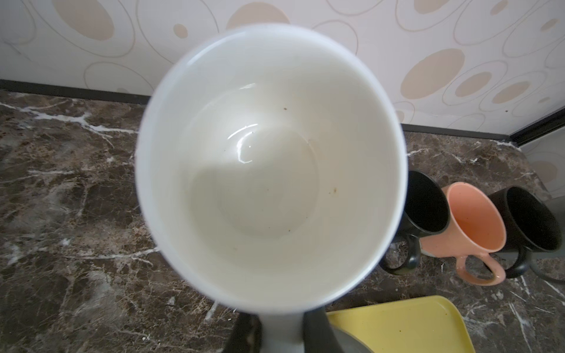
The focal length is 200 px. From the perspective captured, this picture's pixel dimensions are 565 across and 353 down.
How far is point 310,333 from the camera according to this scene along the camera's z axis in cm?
6.0

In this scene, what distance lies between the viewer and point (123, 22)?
259mm

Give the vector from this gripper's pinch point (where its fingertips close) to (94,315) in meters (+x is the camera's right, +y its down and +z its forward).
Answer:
(-0.196, 0.087, 0.115)

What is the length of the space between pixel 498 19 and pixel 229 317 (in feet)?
1.800

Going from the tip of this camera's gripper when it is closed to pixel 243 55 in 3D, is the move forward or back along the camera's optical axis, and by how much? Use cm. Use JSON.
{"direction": "back", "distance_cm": 3.2}

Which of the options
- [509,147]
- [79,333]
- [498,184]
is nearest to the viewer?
[79,333]

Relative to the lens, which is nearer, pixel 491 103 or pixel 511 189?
pixel 511 189

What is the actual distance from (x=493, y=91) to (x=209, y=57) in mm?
619

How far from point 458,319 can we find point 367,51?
406 millimetres

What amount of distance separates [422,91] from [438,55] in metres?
0.077

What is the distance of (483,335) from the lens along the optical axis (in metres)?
0.297

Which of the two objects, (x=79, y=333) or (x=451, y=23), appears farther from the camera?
(x=451, y=23)

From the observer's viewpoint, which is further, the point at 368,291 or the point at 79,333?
the point at 368,291

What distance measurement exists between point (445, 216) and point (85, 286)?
0.434 m

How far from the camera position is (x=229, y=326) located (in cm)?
23.1

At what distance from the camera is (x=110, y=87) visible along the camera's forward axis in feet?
1.098

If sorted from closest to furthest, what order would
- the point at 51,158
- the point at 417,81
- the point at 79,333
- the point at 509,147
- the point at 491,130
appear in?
the point at 79,333, the point at 51,158, the point at 417,81, the point at 509,147, the point at 491,130

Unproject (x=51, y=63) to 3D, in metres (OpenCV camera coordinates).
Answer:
(-0.340, -0.158, 0.293)

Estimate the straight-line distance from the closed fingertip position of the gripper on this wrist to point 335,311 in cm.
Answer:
20.8

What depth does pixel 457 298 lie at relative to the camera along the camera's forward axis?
0.312 metres

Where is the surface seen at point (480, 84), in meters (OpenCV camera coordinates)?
(0.415, -0.179, 0.406)

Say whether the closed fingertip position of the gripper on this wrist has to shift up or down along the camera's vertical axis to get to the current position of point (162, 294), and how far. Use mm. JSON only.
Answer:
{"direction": "down", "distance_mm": 77}

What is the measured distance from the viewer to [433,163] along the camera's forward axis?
42.3 centimetres

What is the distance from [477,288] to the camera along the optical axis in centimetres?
32.7

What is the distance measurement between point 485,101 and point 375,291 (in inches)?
23.68

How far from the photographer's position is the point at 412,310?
27.8 centimetres

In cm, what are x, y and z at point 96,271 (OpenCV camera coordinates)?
(-20.9, 10.0, 22.4)
